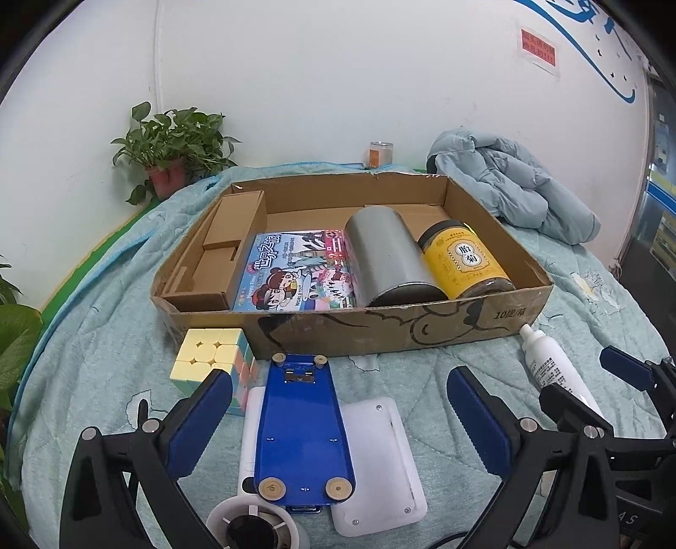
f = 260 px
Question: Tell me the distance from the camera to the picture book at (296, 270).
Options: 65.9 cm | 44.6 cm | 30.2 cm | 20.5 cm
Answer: 30.2 cm

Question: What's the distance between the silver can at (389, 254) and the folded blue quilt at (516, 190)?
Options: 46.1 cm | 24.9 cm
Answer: 46.1 cm

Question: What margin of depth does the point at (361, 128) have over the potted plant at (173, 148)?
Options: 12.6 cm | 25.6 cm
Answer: 25.6 cm

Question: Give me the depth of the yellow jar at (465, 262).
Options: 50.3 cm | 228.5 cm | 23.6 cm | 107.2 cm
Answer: 23.6 cm

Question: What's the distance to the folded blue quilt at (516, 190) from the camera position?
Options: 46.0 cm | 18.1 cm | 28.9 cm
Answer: 46.0 cm

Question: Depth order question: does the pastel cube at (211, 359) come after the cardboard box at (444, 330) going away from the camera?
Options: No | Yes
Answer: No

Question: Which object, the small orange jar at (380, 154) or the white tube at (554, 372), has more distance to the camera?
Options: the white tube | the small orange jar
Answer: the small orange jar

